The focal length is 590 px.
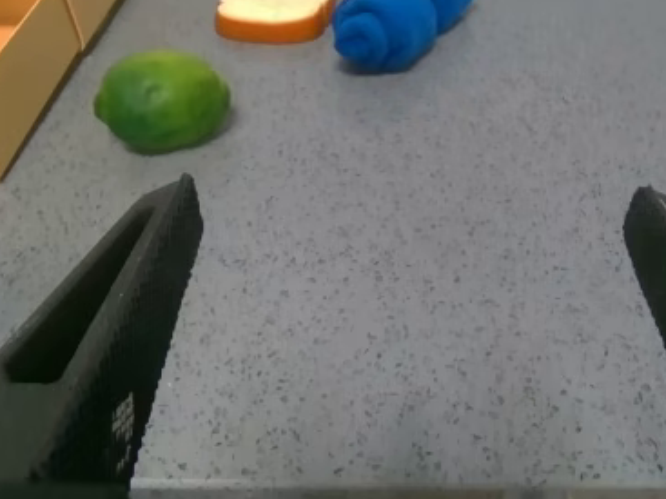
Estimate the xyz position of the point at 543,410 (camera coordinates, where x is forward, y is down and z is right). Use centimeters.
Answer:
(26.8, 7.4, 9.7)

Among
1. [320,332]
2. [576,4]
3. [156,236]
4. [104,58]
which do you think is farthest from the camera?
[576,4]

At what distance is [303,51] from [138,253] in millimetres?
434

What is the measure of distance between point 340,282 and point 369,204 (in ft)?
0.212

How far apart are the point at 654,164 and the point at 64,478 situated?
0.410 metres

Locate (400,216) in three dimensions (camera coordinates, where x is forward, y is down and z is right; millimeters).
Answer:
(358, -20, 42)

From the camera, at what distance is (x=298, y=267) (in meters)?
0.333

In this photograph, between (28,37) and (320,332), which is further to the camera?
(28,37)

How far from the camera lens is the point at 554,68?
468 mm

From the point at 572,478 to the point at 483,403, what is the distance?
4.8cm

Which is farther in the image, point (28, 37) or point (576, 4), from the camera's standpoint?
point (576, 4)

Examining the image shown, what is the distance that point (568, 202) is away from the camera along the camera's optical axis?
36.2 cm

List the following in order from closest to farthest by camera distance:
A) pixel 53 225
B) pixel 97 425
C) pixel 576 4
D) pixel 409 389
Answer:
1. pixel 97 425
2. pixel 409 389
3. pixel 53 225
4. pixel 576 4

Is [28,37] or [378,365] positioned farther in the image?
[28,37]

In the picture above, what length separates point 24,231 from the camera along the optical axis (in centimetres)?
36.1

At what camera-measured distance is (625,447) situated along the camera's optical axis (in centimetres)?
25.5

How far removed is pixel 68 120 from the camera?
437 mm

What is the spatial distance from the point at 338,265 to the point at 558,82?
0.845ft

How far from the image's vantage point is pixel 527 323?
0.301m

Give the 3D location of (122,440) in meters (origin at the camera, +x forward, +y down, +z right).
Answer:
(0.084, 0.026, -0.029)

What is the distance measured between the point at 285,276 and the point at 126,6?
0.379 metres

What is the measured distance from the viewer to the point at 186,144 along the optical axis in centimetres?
41.1

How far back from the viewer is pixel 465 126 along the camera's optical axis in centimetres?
41.9
